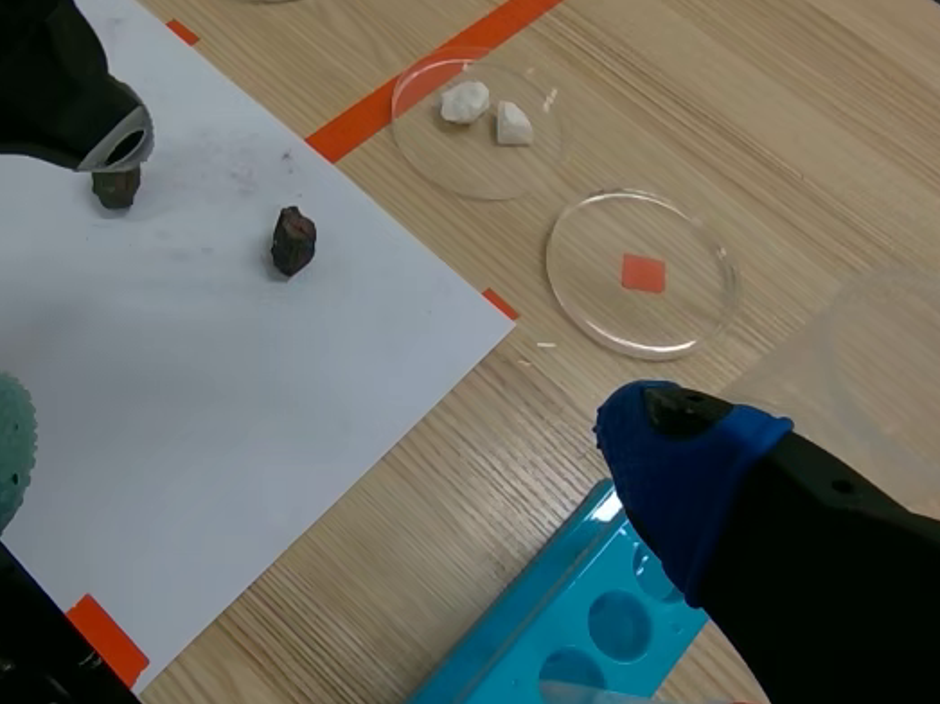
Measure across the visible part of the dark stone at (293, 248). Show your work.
Actual size ≈ 2.8 cm
Endpoints: (293, 207), (293, 273)
Size in the image = 273 − 207 = 66 px
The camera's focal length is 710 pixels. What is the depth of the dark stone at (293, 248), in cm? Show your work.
Distance from the camera = focal length × actual size / size in the image = 710 × 2.8 / 66 = 30.1 cm
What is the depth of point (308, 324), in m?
0.308
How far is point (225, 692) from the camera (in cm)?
24.9
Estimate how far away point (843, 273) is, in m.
0.357
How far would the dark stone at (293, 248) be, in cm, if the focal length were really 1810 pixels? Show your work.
Distance from the camera = focal length × actual size / size in the image = 1810 × 2.8 / 66 = 76.8 cm
